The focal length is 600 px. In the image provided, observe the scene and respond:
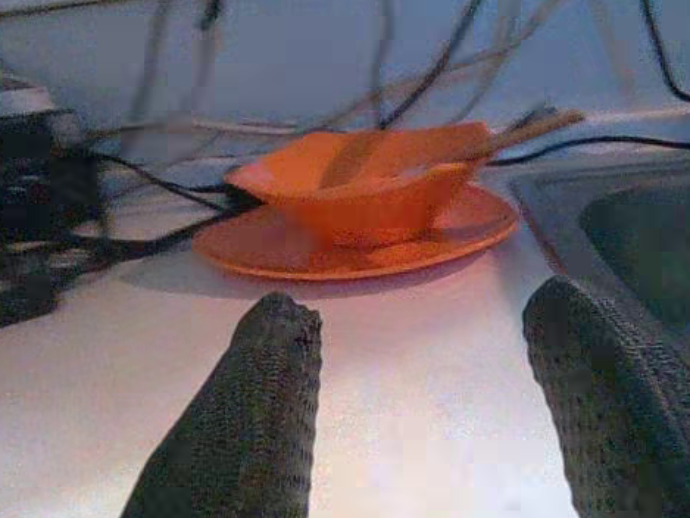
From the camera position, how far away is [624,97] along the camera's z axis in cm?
55.4

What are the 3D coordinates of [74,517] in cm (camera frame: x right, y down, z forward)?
(-9.7, 9.3, 21.7)

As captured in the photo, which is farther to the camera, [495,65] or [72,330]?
[495,65]

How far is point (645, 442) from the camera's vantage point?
0.204ft

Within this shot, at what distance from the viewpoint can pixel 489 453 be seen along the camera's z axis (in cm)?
21.2

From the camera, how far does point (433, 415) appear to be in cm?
23.7

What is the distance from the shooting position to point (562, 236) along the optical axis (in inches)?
15.94

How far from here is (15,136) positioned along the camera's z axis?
0.56 metres

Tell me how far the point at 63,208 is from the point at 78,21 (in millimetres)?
186

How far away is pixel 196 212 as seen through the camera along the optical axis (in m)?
0.57

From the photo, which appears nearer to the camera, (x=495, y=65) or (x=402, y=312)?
(x=402, y=312)

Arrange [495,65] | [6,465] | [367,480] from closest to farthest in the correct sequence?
[367,480] < [6,465] < [495,65]

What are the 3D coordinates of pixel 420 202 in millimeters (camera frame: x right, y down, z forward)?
(48, -35, 376)

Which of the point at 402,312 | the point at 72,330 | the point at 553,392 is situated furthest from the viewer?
the point at 72,330

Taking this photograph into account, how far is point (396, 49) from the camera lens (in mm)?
552

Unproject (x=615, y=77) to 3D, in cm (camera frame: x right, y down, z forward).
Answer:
(25.4, -17.1, 54.6)

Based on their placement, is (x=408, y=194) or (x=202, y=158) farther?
(x=202, y=158)

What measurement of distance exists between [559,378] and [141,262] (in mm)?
422

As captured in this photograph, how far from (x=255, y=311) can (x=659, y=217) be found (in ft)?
1.62

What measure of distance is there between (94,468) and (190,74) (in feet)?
1.45

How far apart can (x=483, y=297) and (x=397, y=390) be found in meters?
0.10

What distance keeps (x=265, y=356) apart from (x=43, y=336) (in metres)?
0.34

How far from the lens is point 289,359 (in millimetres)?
82
